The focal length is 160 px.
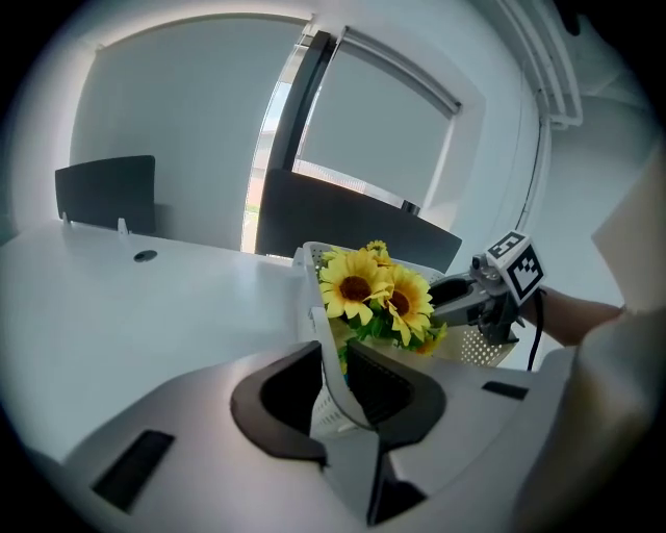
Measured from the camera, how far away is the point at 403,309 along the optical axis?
0.561 ft

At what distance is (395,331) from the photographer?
0.472 feet

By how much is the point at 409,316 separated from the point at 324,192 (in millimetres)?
343

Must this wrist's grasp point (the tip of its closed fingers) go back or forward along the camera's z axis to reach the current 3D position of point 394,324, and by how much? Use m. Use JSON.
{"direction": "forward", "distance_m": 0.029}

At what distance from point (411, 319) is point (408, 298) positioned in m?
0.028

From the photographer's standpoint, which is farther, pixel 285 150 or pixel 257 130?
pixel 285 150

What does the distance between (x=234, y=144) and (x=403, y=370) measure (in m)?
0.691

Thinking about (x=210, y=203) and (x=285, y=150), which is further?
(x=285, y=150)

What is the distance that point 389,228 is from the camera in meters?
0.464

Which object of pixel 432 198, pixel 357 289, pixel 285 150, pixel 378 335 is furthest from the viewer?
pixel 432 198

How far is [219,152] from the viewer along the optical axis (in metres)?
0.404

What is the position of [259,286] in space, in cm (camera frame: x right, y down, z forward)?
(-16.5, 4.8, 33.3)

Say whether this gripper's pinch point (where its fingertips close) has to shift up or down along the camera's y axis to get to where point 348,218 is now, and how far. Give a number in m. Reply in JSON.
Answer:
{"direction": "up", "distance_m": 0.185}

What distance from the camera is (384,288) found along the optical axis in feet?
0.540

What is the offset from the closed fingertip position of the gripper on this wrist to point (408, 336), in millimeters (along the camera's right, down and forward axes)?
(66, 17, 28)

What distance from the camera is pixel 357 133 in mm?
531

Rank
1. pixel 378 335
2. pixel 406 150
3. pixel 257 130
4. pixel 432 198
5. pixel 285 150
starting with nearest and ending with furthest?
1. pixel 378 335
2. pixel 257 130
3. pixel 285 150
4. pixel 406 150
5. pixel 432 198

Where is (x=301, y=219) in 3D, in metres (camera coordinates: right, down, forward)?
(-0.084, -0.123, 0.400)

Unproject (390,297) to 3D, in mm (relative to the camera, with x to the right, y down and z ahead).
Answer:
(63, 35, 164)

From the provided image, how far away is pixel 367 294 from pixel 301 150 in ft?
1.985

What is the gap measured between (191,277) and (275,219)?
0.243m

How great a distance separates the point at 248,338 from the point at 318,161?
2.072 ft

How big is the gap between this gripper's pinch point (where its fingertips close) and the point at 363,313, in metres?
0.036

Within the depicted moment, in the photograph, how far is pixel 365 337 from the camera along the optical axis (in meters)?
0.141

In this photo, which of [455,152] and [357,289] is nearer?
[357,289]

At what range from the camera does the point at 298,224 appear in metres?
0.407

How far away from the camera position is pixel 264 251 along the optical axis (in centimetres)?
42.6
